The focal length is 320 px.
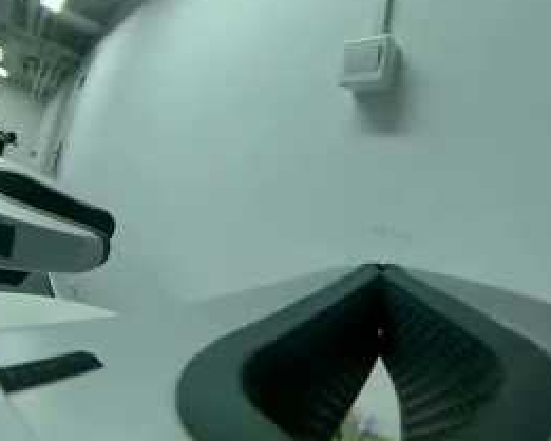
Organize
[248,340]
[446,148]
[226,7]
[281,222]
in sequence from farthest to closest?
[226,7]
[281,222]
[446,148]
[248,340]

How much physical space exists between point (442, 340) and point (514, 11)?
465 mm

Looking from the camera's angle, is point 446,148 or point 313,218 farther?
point 313,218

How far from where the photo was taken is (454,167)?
366mm

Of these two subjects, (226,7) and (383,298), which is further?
(226,7)

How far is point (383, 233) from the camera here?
0.450 metres

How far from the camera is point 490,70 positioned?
320 millimetres

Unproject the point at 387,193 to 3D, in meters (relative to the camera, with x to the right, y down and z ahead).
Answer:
(0.160, -0.035, 0.446)

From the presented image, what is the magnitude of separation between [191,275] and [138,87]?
41.47 inches

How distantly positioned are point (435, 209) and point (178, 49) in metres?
1.163

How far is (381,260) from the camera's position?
45.2cm

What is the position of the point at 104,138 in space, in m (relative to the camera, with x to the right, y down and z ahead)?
(-0.990, -0.407, 1.786)

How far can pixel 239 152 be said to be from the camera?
73.4cm

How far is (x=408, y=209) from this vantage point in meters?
0.420

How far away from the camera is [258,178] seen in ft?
2.210

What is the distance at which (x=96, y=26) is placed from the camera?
2.868 m

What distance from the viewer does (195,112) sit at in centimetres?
93.8

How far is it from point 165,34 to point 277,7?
0.849 metres

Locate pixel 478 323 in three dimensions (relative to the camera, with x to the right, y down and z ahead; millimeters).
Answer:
(46, 28, 69)

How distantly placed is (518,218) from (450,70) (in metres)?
0.231

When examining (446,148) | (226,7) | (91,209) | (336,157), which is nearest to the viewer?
(91,209)

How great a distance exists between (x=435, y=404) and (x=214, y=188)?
755 mm
